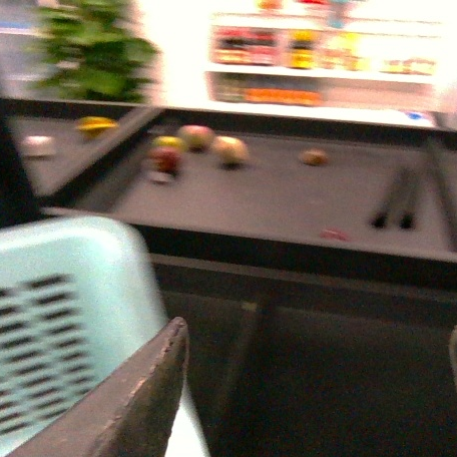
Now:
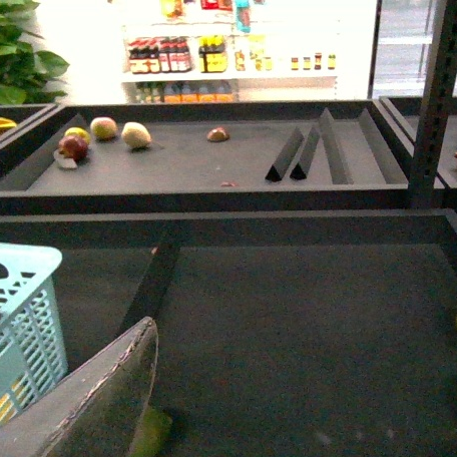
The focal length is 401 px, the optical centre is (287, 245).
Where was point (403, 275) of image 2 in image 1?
out of view
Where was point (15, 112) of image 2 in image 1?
[112, 110]
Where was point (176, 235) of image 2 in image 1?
[277, 294]
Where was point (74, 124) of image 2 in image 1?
[170, 132]
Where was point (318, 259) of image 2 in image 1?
[437, 348]
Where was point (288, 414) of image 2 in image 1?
out of view
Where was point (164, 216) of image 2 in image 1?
[267, 272]
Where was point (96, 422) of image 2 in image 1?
on the gripper
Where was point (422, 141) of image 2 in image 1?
out of view
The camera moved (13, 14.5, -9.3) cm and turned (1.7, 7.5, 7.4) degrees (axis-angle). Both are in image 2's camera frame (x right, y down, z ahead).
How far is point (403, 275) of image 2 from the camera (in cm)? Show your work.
Match in image 1: out of view, so can't triangulate
Depth ≈ 76.4 cm
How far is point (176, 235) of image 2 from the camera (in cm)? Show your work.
Match in image 1: (277, 294)
Lens distortion: small
Corrected for the turn = (277, 294) rotated by (-1.7, -7.5, -7.4) degrees = (231, 311)
Shift in y = 311 − 235 = 76 px
Pixels from centre = 311 − 245 = 66 px
Depth = (focal length × move down − pixels from centre × move ahead) / shift = (401 × 14.5 − 66 × (-9.3)) / 76 = (5814.5 − (-613.8)) / 76 = 6428.3 / 76 = 84.6 cm
